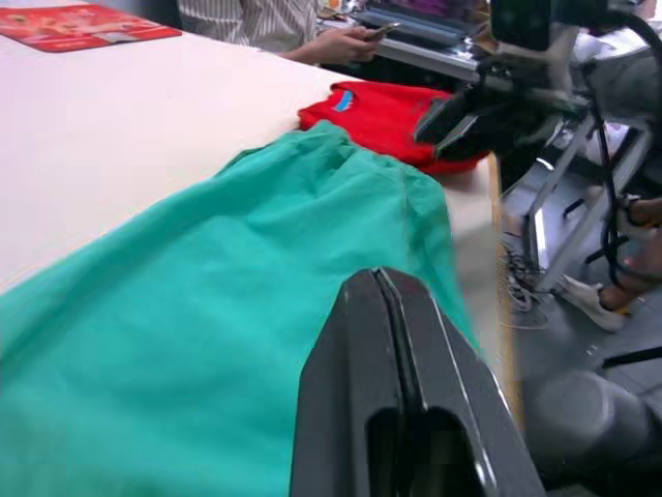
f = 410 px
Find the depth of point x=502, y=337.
Around 26.4 centimetres.
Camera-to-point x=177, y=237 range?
Around 24.6 centimetres.
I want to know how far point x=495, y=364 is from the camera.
Around 24.0 centimetres.
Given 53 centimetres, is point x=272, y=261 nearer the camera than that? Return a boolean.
True
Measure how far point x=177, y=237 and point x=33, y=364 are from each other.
Around 9.8 centimetres.
